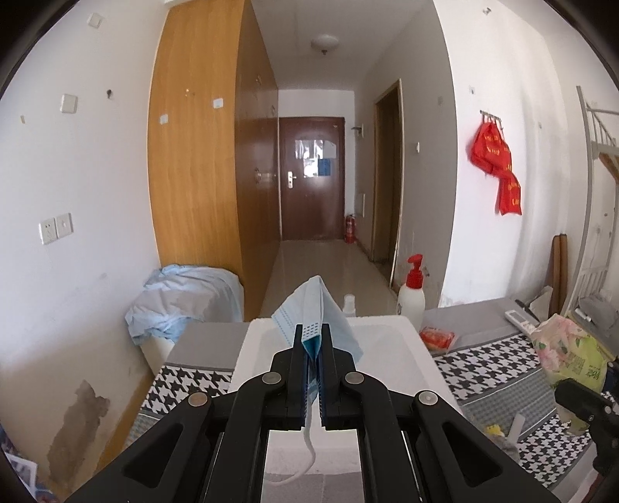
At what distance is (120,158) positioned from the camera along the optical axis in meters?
0.837

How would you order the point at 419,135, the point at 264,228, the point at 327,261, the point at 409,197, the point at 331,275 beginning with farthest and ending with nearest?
the point at 327,261
the point at 331,275
the point at 264,228
the point at 409,197
the point at 419,135

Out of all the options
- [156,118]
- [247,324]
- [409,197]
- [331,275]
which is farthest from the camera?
[331,275]

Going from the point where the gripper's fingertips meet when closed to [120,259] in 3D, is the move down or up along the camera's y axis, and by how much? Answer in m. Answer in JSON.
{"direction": "up", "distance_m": 0.088}

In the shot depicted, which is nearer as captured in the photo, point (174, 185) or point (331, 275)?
point (174, 185)

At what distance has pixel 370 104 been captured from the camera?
242.1cm

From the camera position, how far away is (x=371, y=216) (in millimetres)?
2861

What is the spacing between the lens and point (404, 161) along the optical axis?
1.804 metres

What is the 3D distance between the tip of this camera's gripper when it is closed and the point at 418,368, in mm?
121

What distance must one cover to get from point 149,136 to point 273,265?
80.84 inches

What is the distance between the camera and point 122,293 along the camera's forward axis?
947 mm

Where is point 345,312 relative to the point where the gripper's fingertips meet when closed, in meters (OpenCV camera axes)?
(0.055, 0.034, 0.243)

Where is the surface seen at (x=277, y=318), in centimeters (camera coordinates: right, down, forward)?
(-2.1, 3.0, 14.5)

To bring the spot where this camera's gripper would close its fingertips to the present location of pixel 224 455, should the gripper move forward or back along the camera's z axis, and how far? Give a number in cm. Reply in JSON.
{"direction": "back", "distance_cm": 8.5}

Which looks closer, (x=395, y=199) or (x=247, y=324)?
(x=247, y=324)

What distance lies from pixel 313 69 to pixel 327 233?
2586 mm

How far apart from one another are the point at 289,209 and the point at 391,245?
1871 mm

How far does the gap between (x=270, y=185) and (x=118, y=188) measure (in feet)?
6.220

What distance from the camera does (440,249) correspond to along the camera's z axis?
1.404 m

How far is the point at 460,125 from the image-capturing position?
1006 mm

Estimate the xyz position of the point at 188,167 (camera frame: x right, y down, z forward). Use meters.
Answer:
(-0.702, -0.582, 1.145)

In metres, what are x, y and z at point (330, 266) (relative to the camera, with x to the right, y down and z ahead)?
(0.225, -0.036, 2.846)

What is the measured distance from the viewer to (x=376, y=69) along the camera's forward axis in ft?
6.480

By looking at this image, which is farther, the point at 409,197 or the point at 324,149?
the point at 324,149

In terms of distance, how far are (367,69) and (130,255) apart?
3.217m

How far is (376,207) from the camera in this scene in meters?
2.687

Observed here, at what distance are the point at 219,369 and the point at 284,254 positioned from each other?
290.4 cm
